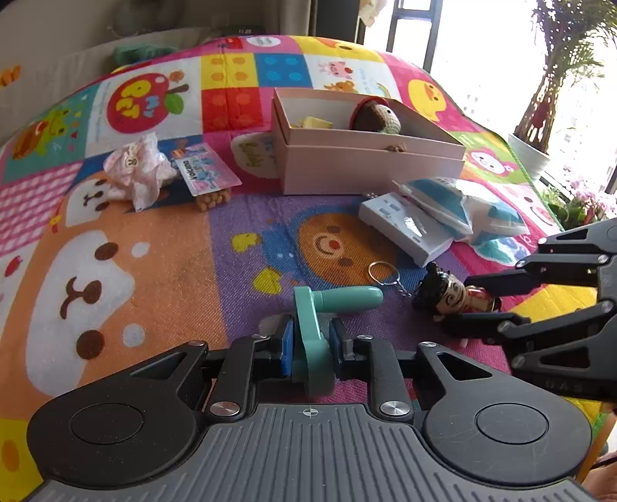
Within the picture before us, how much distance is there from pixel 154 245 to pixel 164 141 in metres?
0.236

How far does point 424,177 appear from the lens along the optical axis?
0.284 metres

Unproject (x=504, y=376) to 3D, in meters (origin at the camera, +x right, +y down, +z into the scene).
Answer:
(0.057, 0.035, 0.064)

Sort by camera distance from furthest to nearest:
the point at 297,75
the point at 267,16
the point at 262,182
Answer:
the point at 267,16, the point at 297,75, the point at 262,182

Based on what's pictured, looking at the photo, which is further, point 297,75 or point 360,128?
point 297,75

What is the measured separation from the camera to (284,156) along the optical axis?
0.250 m

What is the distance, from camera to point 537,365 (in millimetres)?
92

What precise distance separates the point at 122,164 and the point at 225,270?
0.165 meters

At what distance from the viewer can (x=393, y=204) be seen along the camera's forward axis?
252mm

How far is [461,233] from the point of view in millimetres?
219

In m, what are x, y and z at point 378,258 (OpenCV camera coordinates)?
(0.055, 0.002, 0.224)

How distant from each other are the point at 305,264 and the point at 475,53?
106.05 inches

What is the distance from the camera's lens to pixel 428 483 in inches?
1.43

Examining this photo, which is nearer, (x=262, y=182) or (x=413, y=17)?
(x=262, y=182)

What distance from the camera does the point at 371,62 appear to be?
0.522 m

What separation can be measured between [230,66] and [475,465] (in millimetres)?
565

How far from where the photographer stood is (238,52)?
0.436m
